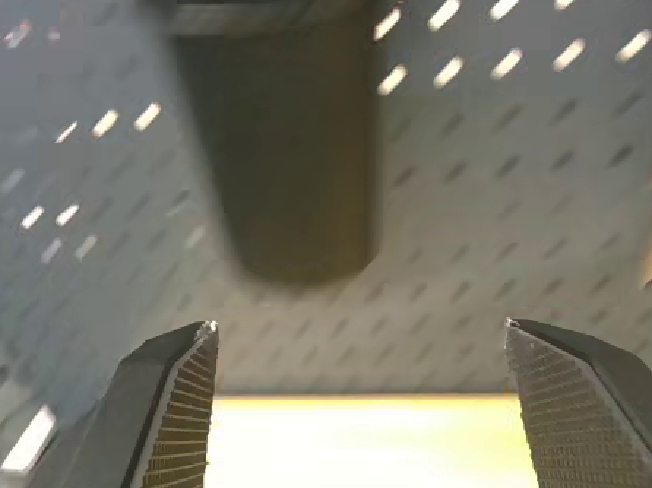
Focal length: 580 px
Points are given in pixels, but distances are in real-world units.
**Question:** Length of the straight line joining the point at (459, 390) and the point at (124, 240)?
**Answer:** 22.1 cm

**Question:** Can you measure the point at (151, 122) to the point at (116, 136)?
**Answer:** 2.3 cm

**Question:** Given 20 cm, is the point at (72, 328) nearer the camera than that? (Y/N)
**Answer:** N

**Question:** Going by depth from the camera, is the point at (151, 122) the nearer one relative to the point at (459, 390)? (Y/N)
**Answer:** Y

